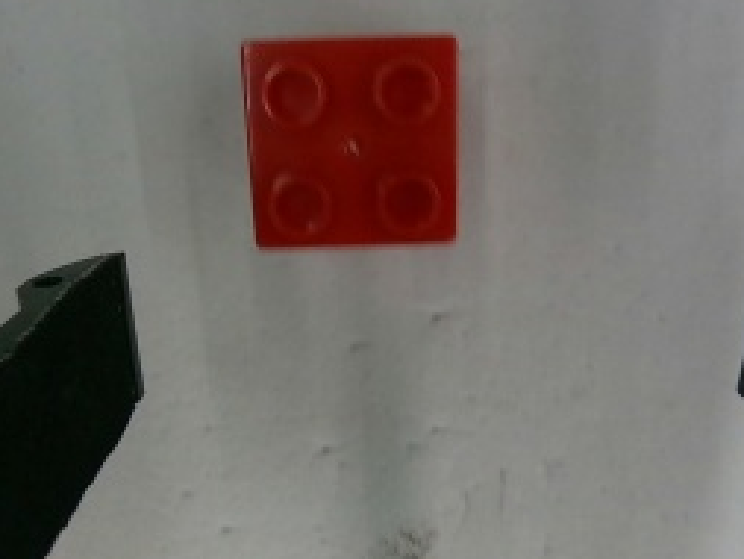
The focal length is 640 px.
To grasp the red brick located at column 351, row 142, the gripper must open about 4 centimetres.
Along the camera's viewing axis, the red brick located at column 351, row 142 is 12 centimetres out.
